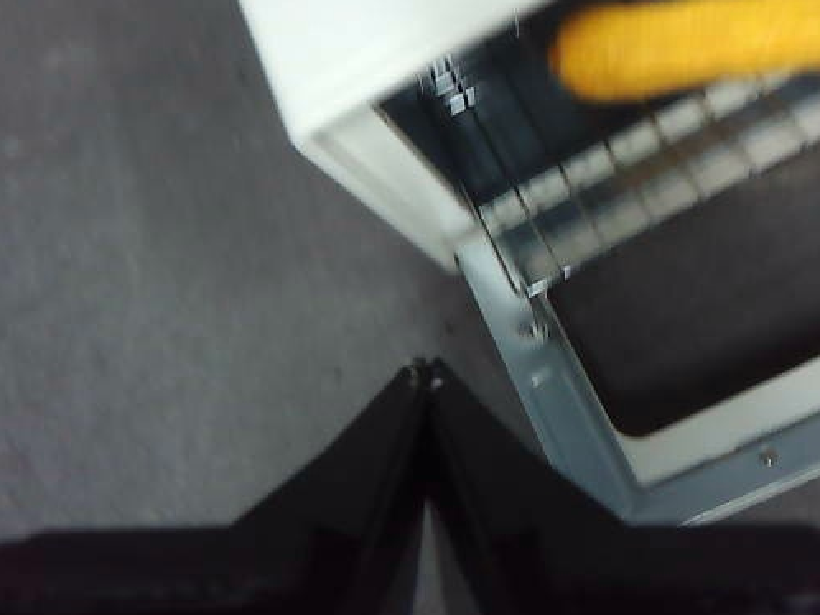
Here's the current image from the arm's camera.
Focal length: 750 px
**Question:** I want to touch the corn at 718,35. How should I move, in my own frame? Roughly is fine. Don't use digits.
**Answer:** right eleven centimetres; up four centimetres; forward twenty centimetres

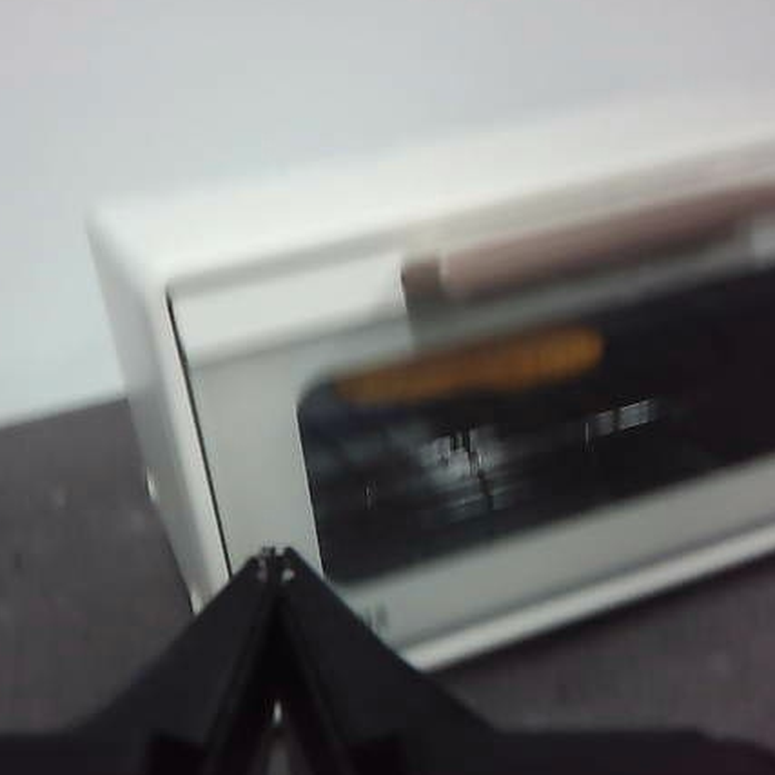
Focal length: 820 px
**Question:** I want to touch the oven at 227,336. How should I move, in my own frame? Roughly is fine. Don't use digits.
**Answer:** left two centimetres; up zero centimetres; forward fourteen centimetres

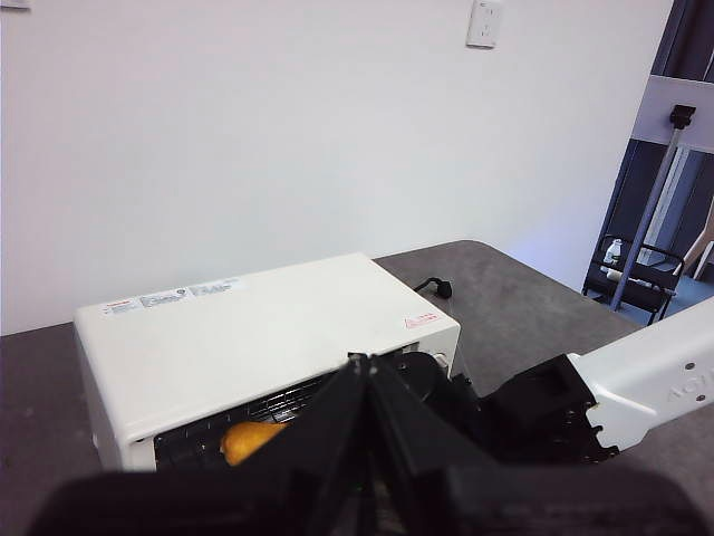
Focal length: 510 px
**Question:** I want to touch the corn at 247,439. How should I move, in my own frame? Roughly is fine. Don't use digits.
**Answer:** left eleven centimetres; down twenty-four centimetres; forward twenty-seven centimetres

